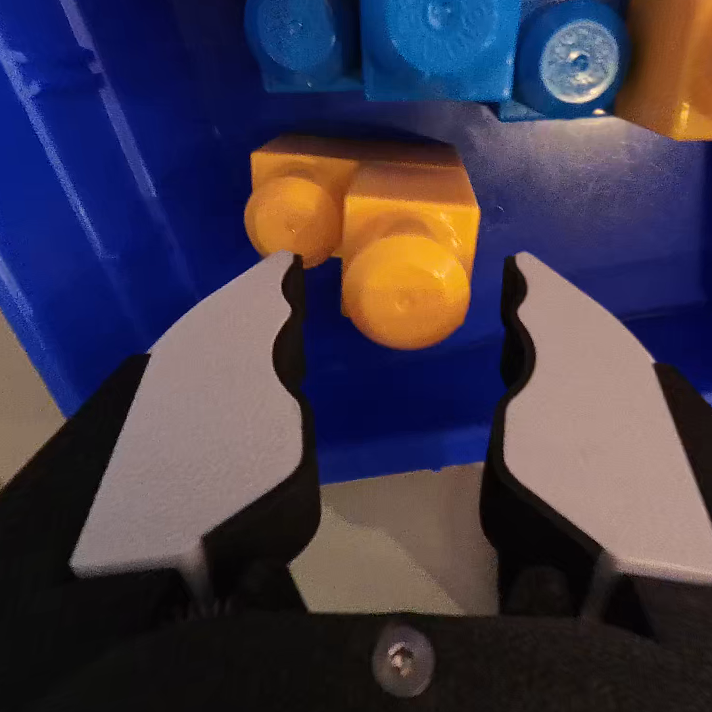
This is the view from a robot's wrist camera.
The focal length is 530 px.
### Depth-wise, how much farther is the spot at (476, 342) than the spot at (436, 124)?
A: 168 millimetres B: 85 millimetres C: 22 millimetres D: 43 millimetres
D

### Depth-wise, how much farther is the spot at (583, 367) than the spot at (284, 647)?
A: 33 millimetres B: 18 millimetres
A

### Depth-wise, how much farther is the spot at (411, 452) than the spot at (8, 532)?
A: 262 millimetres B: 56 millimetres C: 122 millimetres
C

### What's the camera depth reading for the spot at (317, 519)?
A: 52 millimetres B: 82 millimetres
B

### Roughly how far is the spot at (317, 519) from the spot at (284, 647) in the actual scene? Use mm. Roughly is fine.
28 millimetres

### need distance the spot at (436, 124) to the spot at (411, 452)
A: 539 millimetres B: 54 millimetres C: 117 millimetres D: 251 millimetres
C

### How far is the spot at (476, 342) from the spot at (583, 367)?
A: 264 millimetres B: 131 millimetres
B

